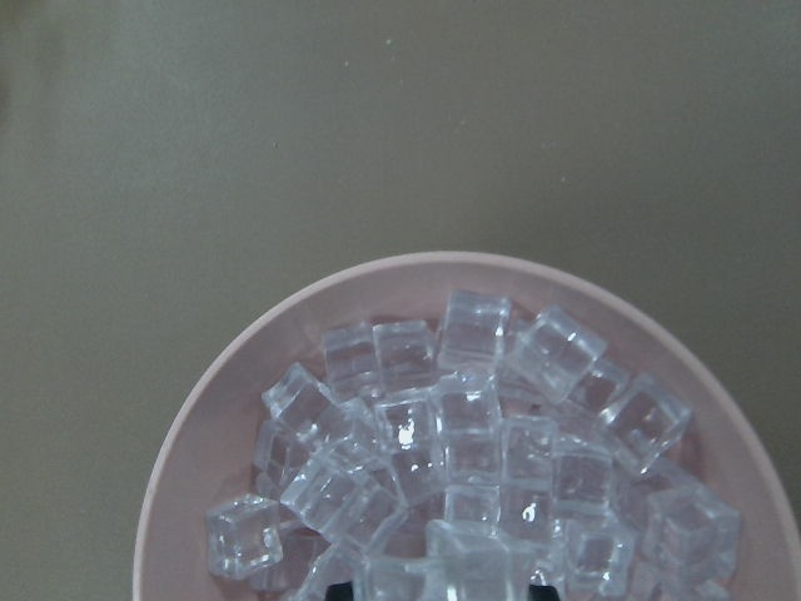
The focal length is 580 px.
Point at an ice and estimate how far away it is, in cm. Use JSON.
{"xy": [243, 525], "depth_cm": 21.3}
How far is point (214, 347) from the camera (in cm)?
30.5
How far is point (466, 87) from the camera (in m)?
0.298
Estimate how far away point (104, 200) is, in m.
0.334
